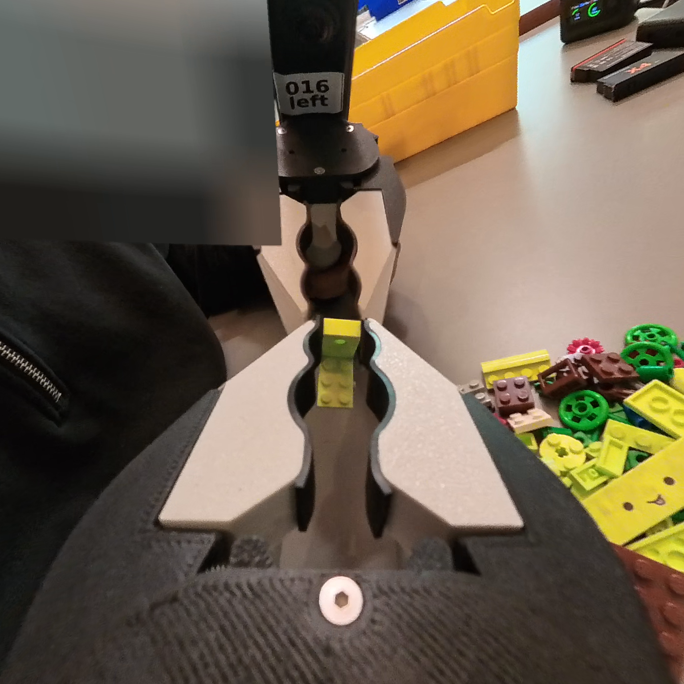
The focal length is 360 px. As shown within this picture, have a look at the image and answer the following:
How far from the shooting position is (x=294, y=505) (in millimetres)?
70

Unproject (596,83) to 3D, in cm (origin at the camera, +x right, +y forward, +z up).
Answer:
(25.9, 37.2, 26.2)

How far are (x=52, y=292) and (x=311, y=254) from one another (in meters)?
0.154

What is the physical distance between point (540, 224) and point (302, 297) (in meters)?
0.197

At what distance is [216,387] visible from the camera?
0.274m

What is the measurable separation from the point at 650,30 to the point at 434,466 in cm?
52.3

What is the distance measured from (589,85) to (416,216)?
0.232 metres

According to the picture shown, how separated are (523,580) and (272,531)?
0.044 m

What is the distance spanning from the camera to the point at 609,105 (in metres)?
0.332

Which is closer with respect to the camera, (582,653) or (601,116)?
(582,653)

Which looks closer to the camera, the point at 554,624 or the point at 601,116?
the point at 554,624

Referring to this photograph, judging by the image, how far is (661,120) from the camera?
0.931 feet

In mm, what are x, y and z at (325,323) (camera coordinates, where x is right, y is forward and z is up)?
(-7, 149, 7)

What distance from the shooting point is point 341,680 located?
0.042 meters

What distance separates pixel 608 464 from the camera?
0.135 m

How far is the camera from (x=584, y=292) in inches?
8.10

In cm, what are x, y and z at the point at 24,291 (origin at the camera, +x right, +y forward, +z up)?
(-17.4, 19.8, 2.8)

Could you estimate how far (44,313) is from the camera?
202mm

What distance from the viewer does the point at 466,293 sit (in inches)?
9.66

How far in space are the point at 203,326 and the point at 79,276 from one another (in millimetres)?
90
